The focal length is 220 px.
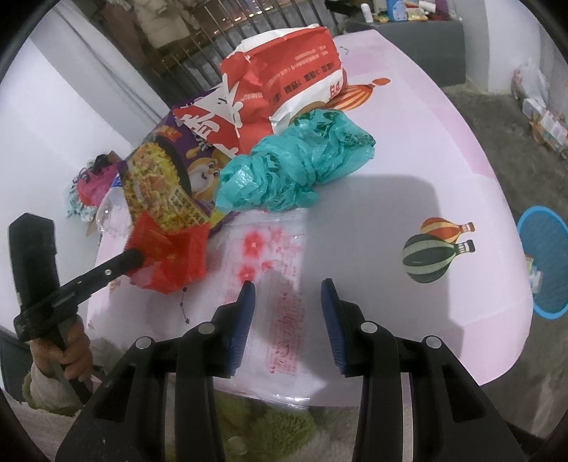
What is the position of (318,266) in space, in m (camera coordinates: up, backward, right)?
(-0.018, -0.135, 0.017)

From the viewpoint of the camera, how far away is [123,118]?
0.863 m

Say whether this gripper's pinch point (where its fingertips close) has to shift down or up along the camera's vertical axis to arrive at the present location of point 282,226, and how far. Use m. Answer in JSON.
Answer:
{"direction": "up", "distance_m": 0.044}

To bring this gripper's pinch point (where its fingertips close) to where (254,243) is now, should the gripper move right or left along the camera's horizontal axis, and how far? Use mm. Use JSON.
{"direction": "left", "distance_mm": 29}

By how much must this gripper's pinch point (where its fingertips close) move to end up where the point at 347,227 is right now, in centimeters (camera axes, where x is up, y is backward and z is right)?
(4.3, -1.1, 3.5)

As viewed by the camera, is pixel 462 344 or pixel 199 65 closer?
pixel 462 344

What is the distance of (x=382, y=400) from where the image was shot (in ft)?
0.137

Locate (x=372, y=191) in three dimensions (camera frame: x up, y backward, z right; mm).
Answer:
(33, -145, 58)

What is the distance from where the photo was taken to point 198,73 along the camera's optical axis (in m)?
1.680

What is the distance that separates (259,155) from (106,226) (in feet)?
0.995

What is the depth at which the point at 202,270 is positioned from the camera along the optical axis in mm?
153

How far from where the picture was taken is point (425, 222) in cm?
12.1

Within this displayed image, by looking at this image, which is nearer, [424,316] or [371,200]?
[424,316]

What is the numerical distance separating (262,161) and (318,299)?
0.094 meters

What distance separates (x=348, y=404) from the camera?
0.093 metres

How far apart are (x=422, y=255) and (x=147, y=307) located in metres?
0.251

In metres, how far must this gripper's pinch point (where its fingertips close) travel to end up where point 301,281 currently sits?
0.012

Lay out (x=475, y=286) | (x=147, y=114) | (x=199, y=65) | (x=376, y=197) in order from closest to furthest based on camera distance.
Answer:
(x=475, y=286) < (x=376, y=197) < (x=147, y=114) < (x=199, y=65)

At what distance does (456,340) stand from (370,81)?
0.899 ft

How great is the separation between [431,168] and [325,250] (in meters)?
0.103

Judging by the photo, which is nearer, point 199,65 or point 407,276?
point 407,276

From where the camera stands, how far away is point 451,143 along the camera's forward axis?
0.133 metres

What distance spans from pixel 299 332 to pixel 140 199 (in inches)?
6.71

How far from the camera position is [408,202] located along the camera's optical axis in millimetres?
131

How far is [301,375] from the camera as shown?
108 millimetres

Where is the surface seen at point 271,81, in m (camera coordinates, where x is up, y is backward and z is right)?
(0.122, -0.139, -0.016)

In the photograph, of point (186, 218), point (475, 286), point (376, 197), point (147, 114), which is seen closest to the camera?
point (475, 286)
